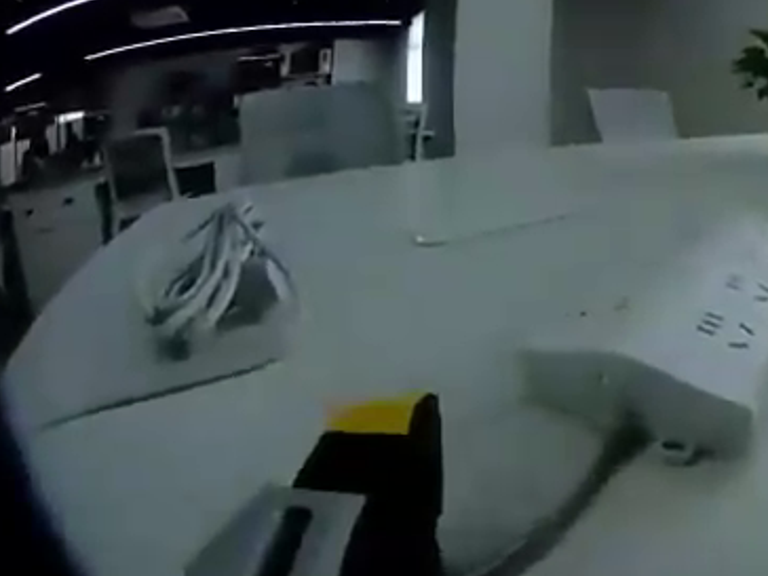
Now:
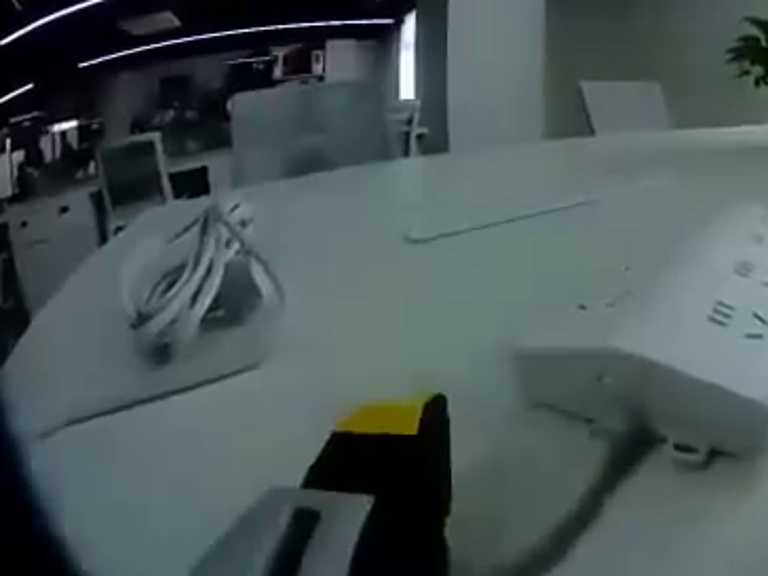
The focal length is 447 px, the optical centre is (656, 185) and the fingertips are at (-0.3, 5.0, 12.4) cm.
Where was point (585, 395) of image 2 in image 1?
[584, 394]
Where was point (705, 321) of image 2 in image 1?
[694, 330]
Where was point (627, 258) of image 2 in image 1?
[628, 267]
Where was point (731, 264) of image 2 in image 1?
[723, 276]
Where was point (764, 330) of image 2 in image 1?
[749, 340]
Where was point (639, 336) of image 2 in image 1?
[633, 342]
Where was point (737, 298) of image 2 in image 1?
[726, 309]
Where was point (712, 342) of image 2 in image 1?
[699, 350]
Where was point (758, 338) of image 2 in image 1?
[743, 347]
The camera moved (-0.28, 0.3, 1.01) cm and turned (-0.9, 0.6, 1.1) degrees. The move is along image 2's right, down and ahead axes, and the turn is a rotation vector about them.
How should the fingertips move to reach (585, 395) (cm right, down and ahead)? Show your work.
Match in image 1: (584, 394)
Lens distortion: too large to triangulate
Depth by eye ~ 13.0 cm
Right of the camera ~ -2.2 cm
Down from the camera ~ 6.7 cm
From the fingertips = (right, down, depth) - fingertips = (-2.2, 6.7, 13.0) - (-0.3, 5.0, 12.4) = (-1.9, 1.7, 0.6) cm
Between the fingers? maybe
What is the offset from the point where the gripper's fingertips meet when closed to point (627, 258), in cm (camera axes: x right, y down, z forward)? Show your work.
Match in image 1: (628, 267)
Lens distortion: small
Corrected for the turn = (628, 267) rotated by (0.9, -0.6, -1.1) degrees = (625, 260)
Shift in x = 625 - 627 = -2 px, too small to triangulate
Depth by eye ~ 28.1 cm
Right of the camera = (x - centre x) * depth / focal length = (627 - 656) * 28.1 / 447 = -1.8 cm
Down from the camera = (y - centre y) * depth / focal length = (258 - 185) * 28.1 / 447 = 4.6 cm
From the fingertips = (right, down, depth) - fingertips = (-1.8, 4.6, 28.1) - (-0.3, 5.0, 12.4) = (-1.5, -0.4, 15.7) cm
Between the fingers? no
